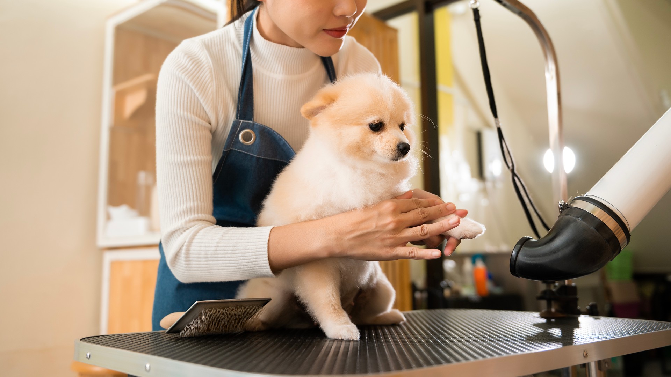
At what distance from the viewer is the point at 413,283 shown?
2902mm

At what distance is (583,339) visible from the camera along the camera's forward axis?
2.53ft

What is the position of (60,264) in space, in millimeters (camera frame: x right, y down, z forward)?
(-1577, 437, 2625)

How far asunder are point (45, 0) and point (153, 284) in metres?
1.76

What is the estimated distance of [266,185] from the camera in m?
1.10

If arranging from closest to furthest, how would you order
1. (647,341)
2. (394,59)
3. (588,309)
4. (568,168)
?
1. (647,341)
2. (588,309)
3. (568,168)
4. (394,59)

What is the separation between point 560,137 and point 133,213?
2.31 m

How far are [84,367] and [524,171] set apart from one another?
2.68 meters

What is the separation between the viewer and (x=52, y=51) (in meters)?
2.64

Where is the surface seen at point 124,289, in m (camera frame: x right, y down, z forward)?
(-1.18, 0.56, 2.55)

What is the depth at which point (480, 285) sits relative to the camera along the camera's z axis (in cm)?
335

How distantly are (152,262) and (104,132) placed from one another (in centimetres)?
90

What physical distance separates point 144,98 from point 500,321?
8.02ft

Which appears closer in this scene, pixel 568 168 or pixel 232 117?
pixel 232 117

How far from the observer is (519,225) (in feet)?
10.5

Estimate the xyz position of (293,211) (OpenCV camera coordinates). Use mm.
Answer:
(-84, 45, 910)

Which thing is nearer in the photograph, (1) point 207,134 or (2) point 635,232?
(1) point 207,134

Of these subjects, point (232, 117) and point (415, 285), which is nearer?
point (232, 117)

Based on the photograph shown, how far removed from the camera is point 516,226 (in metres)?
3.27

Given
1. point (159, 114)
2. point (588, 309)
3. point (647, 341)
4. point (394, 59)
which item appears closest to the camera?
point (647, 341)

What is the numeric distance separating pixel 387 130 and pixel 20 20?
101 inches

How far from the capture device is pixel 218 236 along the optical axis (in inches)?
34.8

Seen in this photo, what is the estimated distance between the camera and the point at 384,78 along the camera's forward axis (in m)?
1.01
